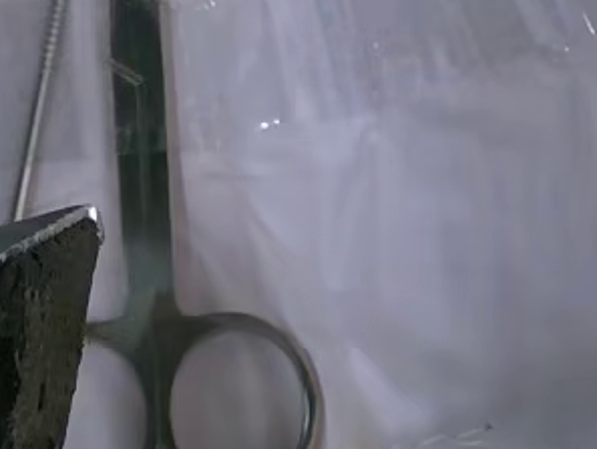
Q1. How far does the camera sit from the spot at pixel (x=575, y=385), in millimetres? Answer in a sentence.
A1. In this image, the depth of the spot at pixel (x=575, y=385) is roughly 124 mm.

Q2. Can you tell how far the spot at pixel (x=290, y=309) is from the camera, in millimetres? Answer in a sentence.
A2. The camera sees the spot at pixel (x=290, y=309) at a depth of 127 mm.

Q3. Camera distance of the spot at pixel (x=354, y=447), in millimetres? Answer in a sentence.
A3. The estimated depth of the spot at pixel (x=354, y=447) from the camera is 120 mm.

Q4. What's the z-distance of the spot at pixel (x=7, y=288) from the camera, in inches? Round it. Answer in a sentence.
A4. Looking through the camera, the spot at pixel (x=7, y=288) is about 3 in away.

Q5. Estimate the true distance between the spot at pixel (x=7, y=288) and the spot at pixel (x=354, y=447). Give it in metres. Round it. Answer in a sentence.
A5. In the real scene, the spot at pixel (x=7, y=288) and the spot at pixel (x=354, y=447) are separated by 0.07 m, point to point.

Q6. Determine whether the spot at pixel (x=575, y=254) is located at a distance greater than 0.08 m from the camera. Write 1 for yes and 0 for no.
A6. 1

